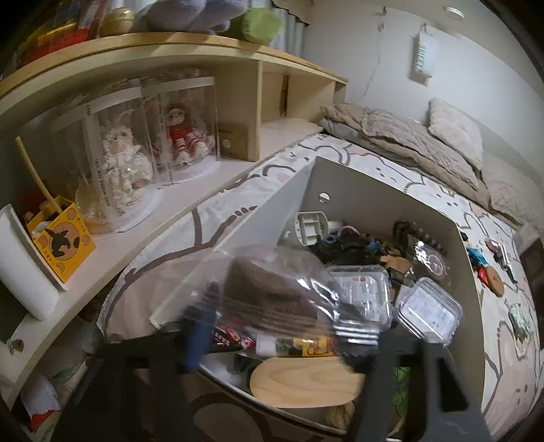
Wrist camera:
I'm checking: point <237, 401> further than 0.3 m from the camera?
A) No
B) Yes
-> A
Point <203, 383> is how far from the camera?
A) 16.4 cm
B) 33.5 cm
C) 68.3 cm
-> A
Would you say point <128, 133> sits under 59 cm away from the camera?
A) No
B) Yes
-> B
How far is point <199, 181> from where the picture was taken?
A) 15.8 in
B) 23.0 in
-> A
